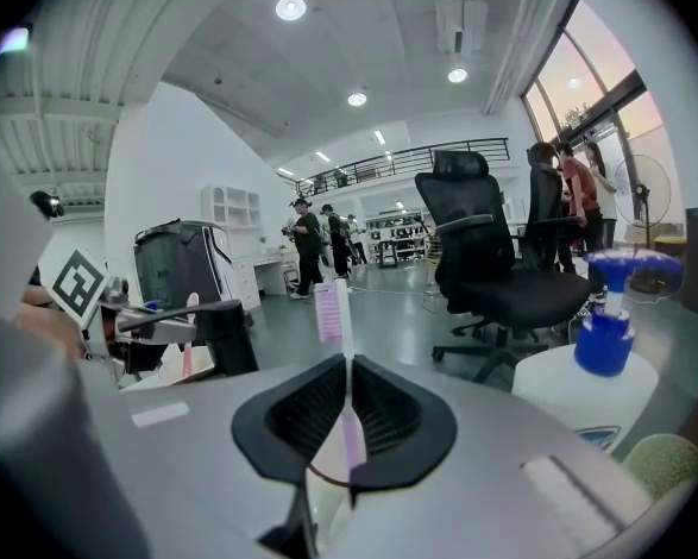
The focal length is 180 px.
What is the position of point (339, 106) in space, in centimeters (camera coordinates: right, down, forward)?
(-30.5, -517.9, 403.4)

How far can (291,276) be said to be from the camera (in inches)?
136.40

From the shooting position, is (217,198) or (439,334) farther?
(217,198)

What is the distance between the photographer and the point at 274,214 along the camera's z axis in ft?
10.858

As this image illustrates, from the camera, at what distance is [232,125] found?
12.482 ft

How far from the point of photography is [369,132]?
15.369ft

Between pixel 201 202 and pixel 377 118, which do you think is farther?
pixel 377 118

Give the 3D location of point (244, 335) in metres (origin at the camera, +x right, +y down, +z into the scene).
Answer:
(-0.093, 0.052, 0.145)

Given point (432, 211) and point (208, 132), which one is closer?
point (432, 211)

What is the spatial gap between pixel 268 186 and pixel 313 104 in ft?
11.233

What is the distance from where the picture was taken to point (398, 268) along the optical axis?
4.207m

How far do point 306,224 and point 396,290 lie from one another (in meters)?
1.602

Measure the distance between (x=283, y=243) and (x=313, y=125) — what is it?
4299 mm

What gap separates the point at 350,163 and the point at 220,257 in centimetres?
572.8

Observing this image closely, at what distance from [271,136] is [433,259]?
679.4cm

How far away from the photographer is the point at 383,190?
16.284ft

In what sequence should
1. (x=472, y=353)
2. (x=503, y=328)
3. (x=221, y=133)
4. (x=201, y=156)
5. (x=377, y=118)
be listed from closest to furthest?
(x=503, y=328)
(x=472, y=353)
(x=201, y=156)
(x=221, y=133)
(x=377, y=118)

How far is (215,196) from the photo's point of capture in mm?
2055

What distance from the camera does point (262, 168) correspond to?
2.994 metres

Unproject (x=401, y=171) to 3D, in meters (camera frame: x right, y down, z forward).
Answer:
(1.608, -3.288, 4.830)

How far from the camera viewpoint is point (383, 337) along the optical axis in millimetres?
1296

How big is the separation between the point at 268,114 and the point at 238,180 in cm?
384.8

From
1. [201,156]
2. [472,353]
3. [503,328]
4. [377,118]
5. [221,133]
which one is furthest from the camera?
[377,118]
